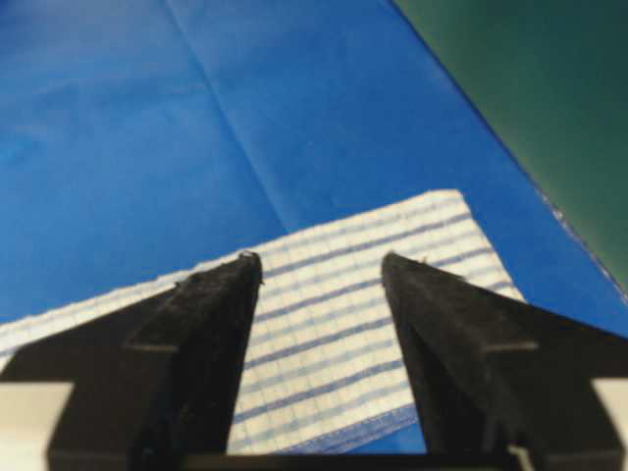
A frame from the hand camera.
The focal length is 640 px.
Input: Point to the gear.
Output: I don't see a gear.
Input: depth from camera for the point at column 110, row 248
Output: Roughly 41.3 centimetres.
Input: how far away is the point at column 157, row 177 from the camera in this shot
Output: It's roughly 44.9 centimetres from the lens.
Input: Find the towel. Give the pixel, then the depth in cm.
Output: column 324, row 325, 37.9 centimetres
